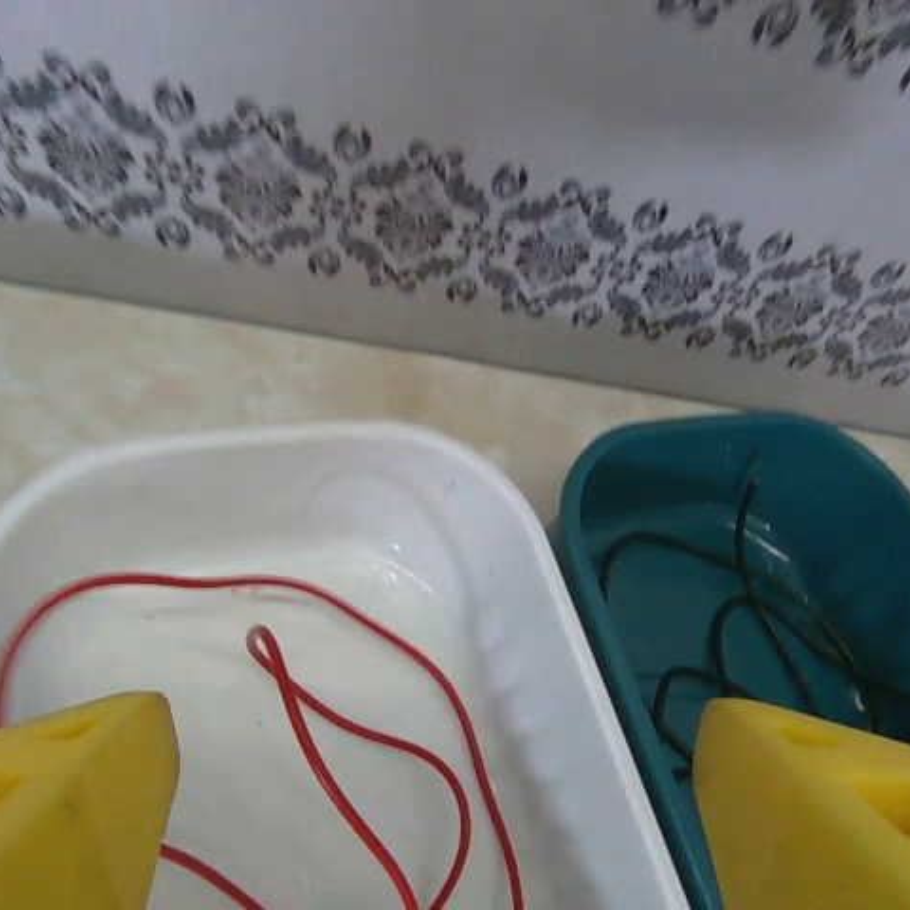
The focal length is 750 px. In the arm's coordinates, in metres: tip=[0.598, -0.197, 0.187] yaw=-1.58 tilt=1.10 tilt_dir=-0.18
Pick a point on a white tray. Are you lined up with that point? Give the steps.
White tray: at (382, 512)
Where the gripper would land if lowered vertically: (257, 877)
Error right in the image ≈ 0.024 m
Error up in the image ≈ 0.113 m
Image right, in the arm's axes = (cos(yaw), sin(yaw)) = (cos(-1.58), sin(-1.58)) = (-0.009, -1.000)
Image up, in the arm's axes = (-sin(yaw), cos(yaw)) = (1.000, -0.009)
Move = error right × image right + error up × image up = 0.024 × (-0.009, -1.000) + 0.113 × (1.000, -0.009) = (0.113, -0.025) m
Target = tip + move = (0.598, -0.197) + (0.113, -0.025) = (0.711, -0.222) m
Length of the move = √(0.113² + (-0.025)²) = 0.116 m
Lined up (within 0.02 m)? 0.116 ≥ 0.02, so no
